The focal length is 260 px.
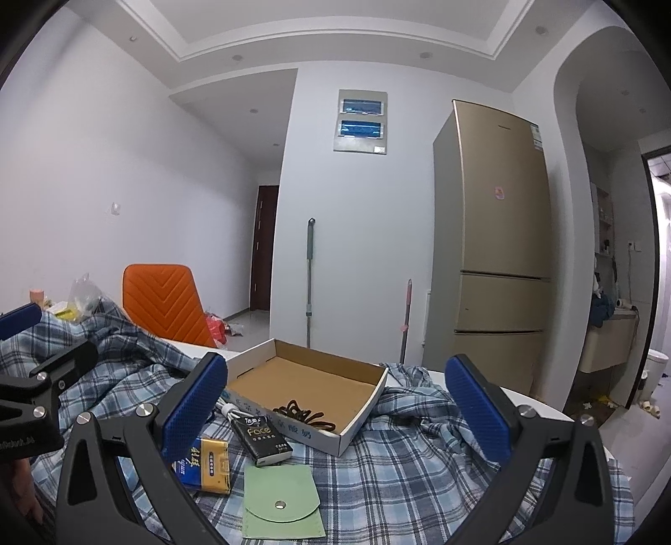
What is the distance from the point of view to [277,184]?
4195 mm

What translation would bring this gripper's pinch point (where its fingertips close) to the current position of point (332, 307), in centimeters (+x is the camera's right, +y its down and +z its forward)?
(-1.4, 12.3, 138.7)

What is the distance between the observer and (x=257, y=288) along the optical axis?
14.133 ft

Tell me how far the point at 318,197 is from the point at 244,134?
213.8cm

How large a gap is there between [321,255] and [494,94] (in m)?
1.884

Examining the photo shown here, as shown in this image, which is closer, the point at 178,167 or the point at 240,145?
the point at 178,167

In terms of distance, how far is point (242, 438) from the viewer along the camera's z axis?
22.9 cm

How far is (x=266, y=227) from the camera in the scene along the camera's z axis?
424.5 cm

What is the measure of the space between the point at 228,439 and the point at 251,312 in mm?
4123

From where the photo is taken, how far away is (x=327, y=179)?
148.1cm

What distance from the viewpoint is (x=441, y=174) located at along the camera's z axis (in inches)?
49.36

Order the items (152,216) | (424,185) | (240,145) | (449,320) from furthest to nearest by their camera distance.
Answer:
(240,145)
(152,216)
(424,185)
(449,320)

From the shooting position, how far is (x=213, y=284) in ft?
10.154

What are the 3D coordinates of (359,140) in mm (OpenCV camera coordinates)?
(157, -882, 1446)

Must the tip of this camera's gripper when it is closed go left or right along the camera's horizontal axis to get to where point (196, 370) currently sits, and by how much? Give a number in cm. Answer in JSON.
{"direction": "left", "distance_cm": 5.7}

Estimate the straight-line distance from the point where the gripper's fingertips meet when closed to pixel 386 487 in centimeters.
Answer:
19.8

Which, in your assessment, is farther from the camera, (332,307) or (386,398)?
(332,307)

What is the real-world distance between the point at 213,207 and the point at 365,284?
7.873 feet

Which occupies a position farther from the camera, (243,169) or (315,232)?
(243,169)

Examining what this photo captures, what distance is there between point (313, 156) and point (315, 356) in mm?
1367

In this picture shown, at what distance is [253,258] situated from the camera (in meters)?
4.296

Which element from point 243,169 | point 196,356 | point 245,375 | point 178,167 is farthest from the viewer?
point 243,169

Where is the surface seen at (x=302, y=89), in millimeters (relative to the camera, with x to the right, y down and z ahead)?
(-224, -1354, 1451)

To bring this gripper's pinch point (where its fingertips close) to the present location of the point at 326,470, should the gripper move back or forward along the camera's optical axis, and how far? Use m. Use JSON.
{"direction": "forward", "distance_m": 0.098}

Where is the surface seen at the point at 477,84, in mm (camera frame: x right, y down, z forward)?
(1106, -1519, 1330)

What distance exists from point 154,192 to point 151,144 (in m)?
0.447

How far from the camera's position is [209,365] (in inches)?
3.71
